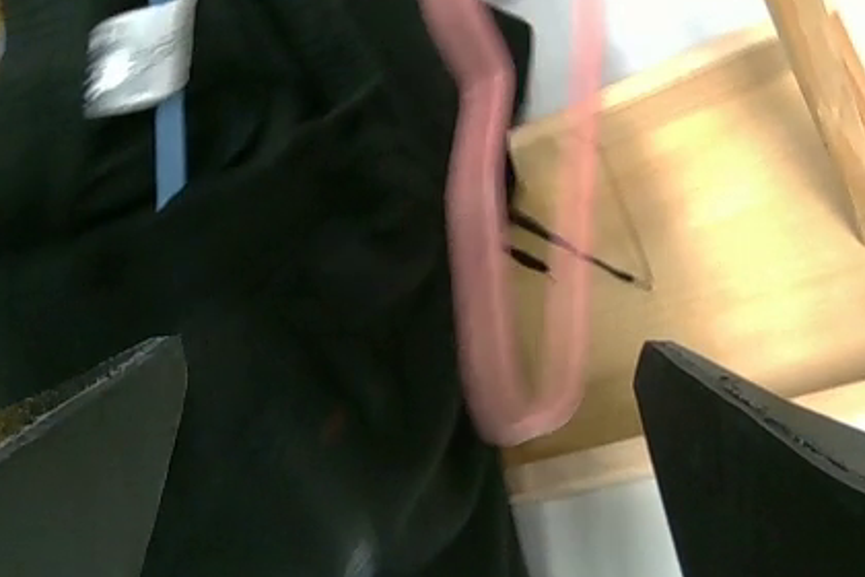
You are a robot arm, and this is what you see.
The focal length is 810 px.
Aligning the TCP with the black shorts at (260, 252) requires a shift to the left.
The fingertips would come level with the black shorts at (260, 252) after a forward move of 0.072 m.
